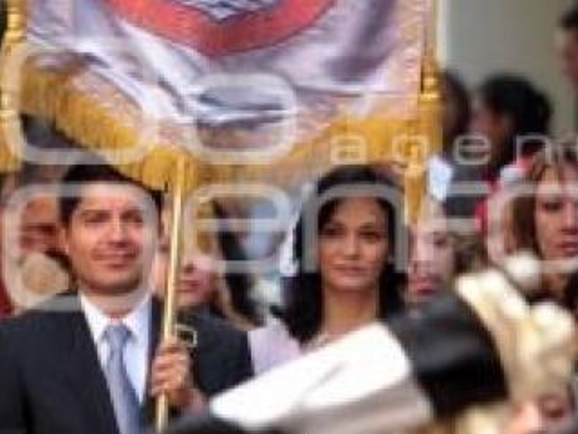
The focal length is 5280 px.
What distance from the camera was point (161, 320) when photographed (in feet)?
37.2

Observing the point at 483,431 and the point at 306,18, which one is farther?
the point at 306,18

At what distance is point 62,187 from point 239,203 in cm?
466

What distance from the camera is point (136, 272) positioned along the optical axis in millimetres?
11274

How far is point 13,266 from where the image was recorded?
13421 millimetres

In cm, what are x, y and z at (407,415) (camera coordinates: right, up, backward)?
(15, -25, -678)

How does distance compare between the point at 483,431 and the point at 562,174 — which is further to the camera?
the point at 562,174

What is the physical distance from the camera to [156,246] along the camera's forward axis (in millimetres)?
11664

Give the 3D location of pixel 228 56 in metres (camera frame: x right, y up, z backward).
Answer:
(-0.14, 0.36, -11.90)

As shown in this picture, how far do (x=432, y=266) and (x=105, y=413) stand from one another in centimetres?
147

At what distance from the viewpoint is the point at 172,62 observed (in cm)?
1189

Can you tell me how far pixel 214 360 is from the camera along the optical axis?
1128 cm

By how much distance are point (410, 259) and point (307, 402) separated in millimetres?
5172

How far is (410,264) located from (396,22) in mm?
561

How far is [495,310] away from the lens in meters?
6.77

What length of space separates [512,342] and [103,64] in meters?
5.21

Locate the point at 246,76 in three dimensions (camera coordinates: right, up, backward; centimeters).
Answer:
(-10, 32, -1192)

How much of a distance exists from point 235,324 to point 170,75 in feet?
4.01

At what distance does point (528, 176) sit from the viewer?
42.5ft

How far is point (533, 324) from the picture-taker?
267 inches
